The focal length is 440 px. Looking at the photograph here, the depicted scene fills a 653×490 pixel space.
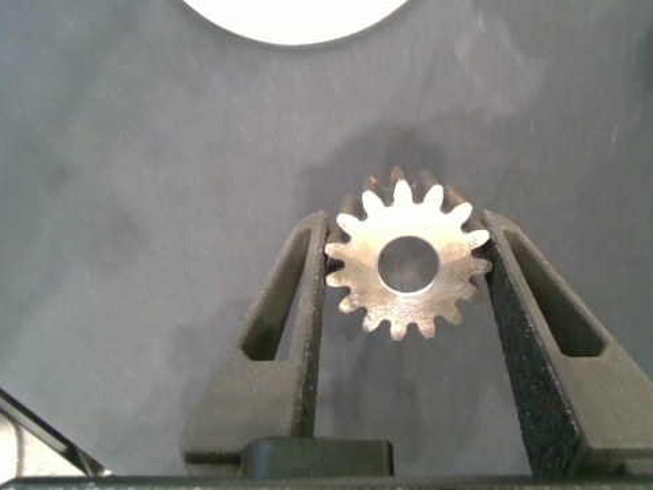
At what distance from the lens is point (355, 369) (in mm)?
205

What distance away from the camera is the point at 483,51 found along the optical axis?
17.1 centimetres

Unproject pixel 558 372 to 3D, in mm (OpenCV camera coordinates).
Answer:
(39, 21, 70)

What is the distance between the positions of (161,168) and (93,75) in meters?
0.048

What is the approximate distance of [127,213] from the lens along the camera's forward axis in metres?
0.207

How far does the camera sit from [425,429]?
206 mm

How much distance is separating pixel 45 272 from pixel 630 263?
0.869 ft

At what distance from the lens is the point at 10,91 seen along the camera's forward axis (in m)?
0.204

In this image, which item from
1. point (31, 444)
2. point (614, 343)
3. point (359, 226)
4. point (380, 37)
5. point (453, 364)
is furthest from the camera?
point (31, 444)

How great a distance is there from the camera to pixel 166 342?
217mm

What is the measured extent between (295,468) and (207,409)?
0.062 ft

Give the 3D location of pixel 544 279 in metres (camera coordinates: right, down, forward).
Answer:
(0.047, 0.008, 0.092)

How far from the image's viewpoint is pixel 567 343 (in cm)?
8.4

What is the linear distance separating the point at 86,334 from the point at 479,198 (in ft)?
0.639

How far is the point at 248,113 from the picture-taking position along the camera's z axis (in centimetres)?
19.0

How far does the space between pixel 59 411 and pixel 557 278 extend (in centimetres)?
24.4

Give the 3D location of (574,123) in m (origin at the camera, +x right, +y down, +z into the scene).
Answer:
(0.101, -0.049, 0.171)

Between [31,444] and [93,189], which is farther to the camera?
[31,444]

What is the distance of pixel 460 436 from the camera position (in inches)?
8.02

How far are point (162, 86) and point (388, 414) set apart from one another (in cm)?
17.8

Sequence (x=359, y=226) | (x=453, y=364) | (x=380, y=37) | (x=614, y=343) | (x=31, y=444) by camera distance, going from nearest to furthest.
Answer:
(x=614, y=343), (x=359, y=226), (x=380, y=37), (x=453, y=364), (x=31, y=444)

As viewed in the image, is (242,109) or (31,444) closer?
(242,109)

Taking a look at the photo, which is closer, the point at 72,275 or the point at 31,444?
the point at 72,275
